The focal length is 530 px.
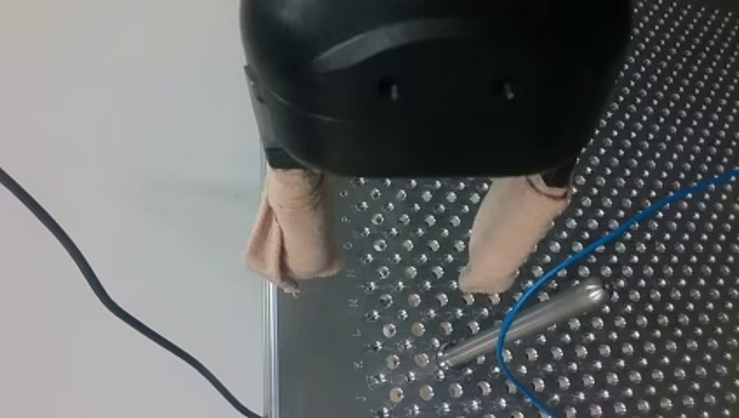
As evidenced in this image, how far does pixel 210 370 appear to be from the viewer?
1.016ft

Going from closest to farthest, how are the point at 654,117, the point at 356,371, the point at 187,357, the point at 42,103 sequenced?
the point at 187,357 < the point at 356,371 < the point at 42,103 < the point at 654,117

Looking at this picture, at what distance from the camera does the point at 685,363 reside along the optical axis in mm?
402

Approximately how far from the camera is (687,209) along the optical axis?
46.4 cm

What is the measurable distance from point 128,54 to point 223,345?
225 mm

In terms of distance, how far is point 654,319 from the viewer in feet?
1.329

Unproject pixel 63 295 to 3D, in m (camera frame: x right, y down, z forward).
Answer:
(-0.179, 0.040, 0.305)

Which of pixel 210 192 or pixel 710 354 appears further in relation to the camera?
pixel 710 354

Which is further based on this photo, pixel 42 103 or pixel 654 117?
pixel 654 117

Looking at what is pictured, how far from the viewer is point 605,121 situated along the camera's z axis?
0.484 metres

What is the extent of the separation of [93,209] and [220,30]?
0.174 meters

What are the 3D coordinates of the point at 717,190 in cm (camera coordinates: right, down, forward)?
(31.1, -3.2, 48.4)

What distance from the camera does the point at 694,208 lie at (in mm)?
467

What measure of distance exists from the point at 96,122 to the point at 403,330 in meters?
0.247

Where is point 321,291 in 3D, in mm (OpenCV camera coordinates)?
(-35, 43, 344)

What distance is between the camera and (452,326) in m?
0.358

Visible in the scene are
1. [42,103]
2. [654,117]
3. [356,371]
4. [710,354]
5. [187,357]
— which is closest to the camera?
[187,357]

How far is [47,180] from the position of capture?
33.1cm

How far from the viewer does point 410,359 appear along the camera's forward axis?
13.42 inches

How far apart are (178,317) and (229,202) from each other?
8.2cm

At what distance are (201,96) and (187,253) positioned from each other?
0.403 feet

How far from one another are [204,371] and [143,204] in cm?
11.4
